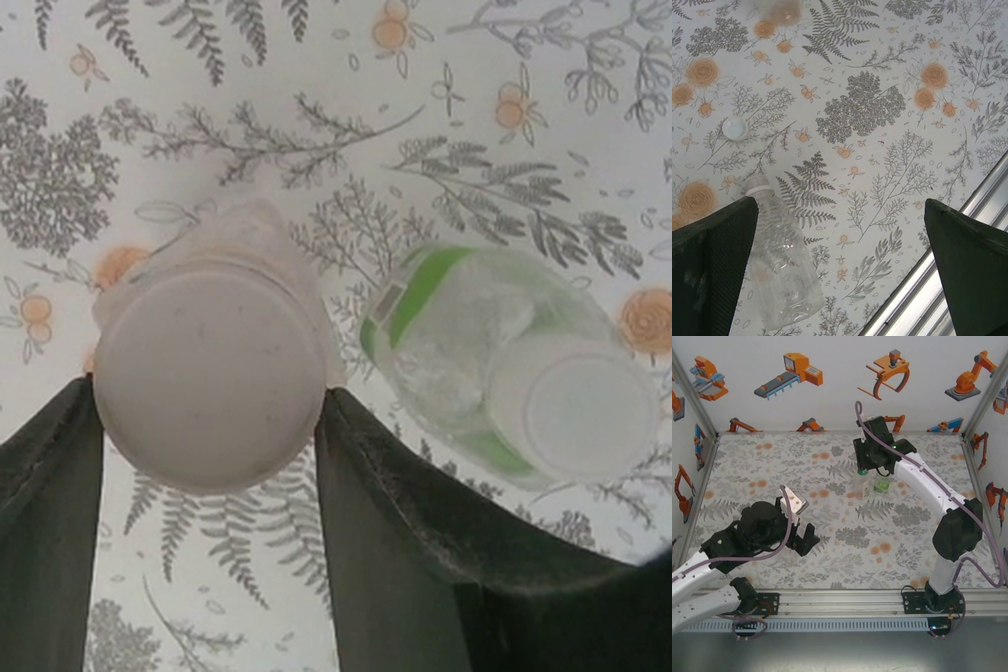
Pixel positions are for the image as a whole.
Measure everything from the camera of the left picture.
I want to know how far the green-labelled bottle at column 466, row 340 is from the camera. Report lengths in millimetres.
221mm, roughly.
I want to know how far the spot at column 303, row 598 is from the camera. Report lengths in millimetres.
356mm, roughly.
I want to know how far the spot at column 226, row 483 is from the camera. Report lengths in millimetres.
142mm, roughly.
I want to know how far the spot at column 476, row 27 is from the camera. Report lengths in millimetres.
329mm, roughly.
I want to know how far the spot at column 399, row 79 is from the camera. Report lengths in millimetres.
329mm, roughly.
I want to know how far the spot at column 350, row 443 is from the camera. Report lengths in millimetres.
115mm, roughly.
